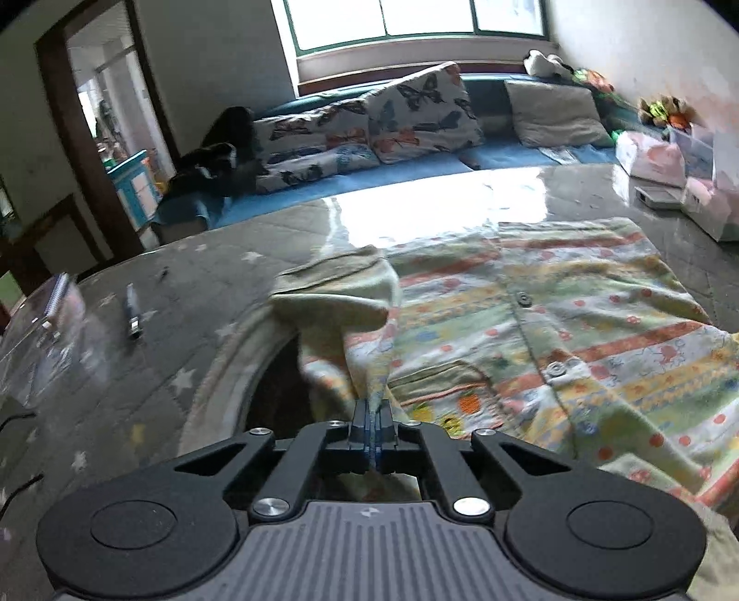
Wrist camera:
From the camera's point of view, is the surface at (167, 327) more than 5 inches away? Yes or no? -> Yes
From the camera's point of view, is the surface at (468, 109) more than 100 inches away? Yes or no? -> No
From the camera's point of view, is the surface at (205, 276) more than 6 inches away? Yes or no? -> Yes
From the camera's point of view, is the surface at (561, 160) more than 100 inches away? Yes or no? -> No
From the camera's point of view, is the surface at (141, 289) more than 8.3 inches away? Yes or no? -> Yes
From the camera's point of view, is the surface at (391, 143) more than 37 inches away? Yes or no? -> Yes
Please tell me the depth of the surface at (348, 242) as seen from the camera. I need it in inches. A rough figure will do. Digits only. -> 14
